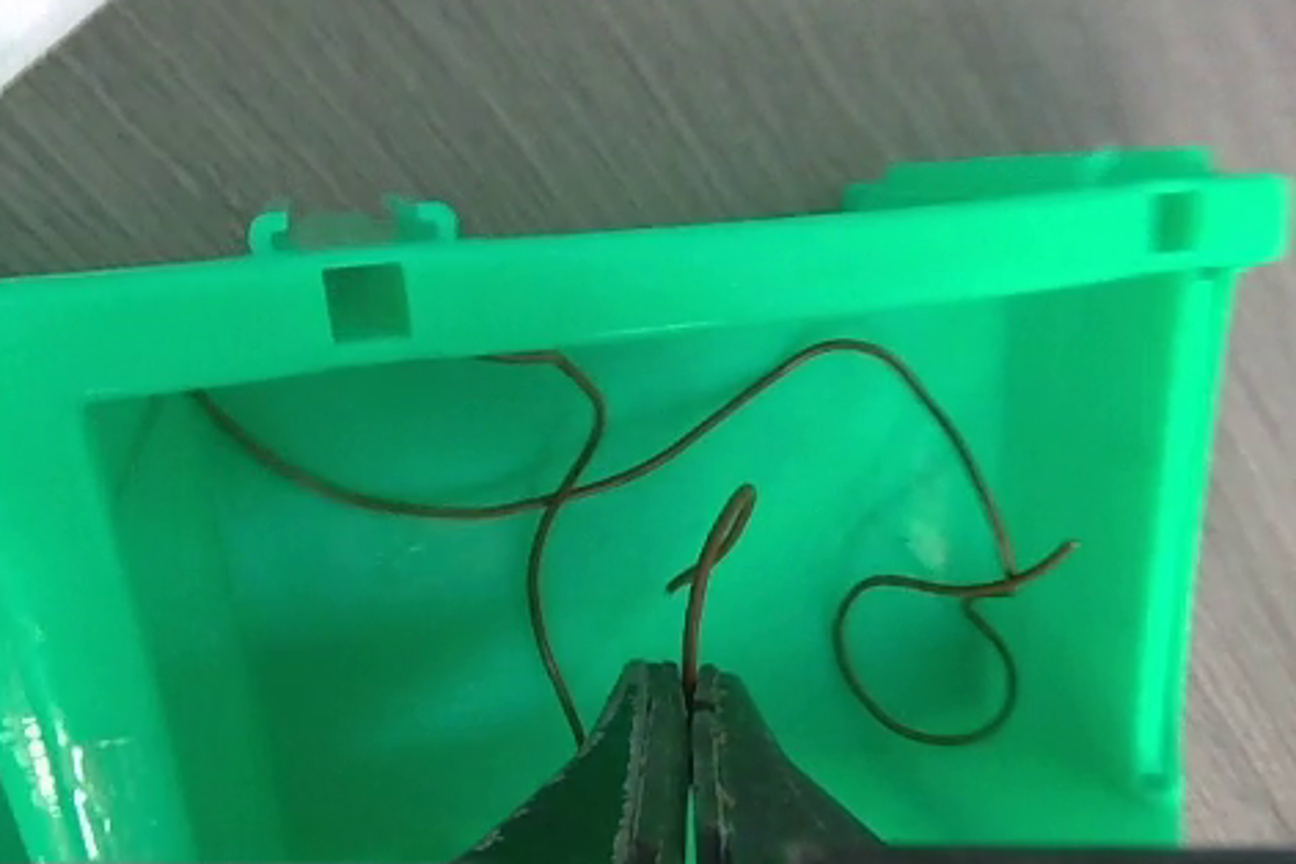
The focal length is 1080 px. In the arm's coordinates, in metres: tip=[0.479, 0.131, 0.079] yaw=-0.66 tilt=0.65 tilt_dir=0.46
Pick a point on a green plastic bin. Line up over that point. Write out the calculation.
Green plastic bin: at (116, 648)
Spot straight below the gripper: (595, 575)
Gap right in the image: about -0.063 m
Gap up in the image: about 0.024 m (measured in the arm's xy plane; from this camera angle, the point appears below the landing spot)
Image right, in the arm's axes = (cos(yaw), sin(yaw)) = (cos(-0.66), sin(-0.66)) = (0.790, -0.613)
Image up, in the arm's axes = (-sin(yaw), cos(yaw)) = (0.613, 0.790)
Move = gap right * image right + gap up * image up = -0.063 * (0.790, -0.613) + 0.024 * (0.613, 0.790) = (-0.035, 0.058) m
Goal = tip + move = (0.479, 0.131) + (-0.035, 0.058) = (0.444, 0.189) m
Length of the move = sqrt((-0.035)^2 + 0.058^2) = 0.068 m
Lined up to begin with (within 0.02 m)? 0.068 >= 0.02, so no
